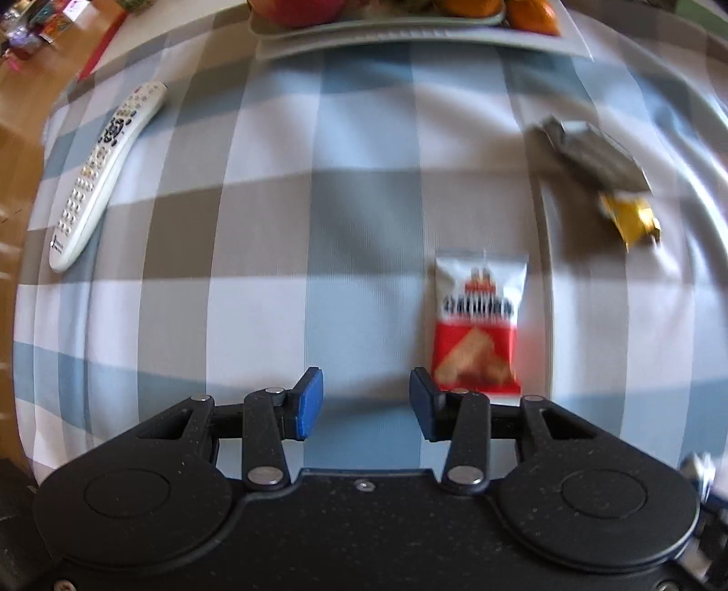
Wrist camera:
distance camera the spot at column 121, row 284
(Unit: cm) Round it. Spell it out.
=> Twenty centimetres.
What's the depth of the spot at column 522, row 132 in this frame, in cm? Round it. Spell it out.
=> Seventeen centimetres.
The spot at column 422, row 170 is how far from the camera, in cm? Round it. Spell it out.
=> Eighteen centimetres.
